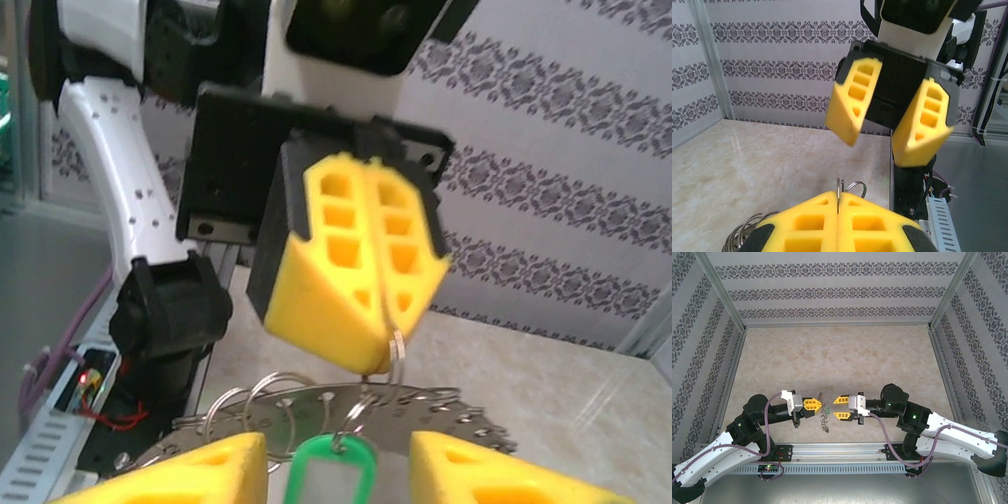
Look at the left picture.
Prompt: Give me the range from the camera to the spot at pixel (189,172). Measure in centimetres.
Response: Its depth is about 16.9 centimetres.

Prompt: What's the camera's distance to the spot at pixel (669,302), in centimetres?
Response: It's 82.7 centimetres away.

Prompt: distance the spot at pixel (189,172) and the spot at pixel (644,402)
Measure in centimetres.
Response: Best guess: 77.6 centimetres.

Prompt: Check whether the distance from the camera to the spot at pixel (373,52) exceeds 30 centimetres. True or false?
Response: False

